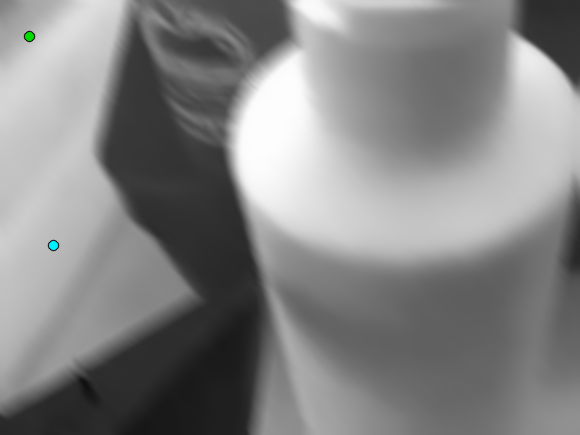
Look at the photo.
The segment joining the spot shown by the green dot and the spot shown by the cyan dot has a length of 12.9 cm.
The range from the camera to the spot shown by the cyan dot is 27.9 cm.
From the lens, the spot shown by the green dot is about 36.1 cm away.
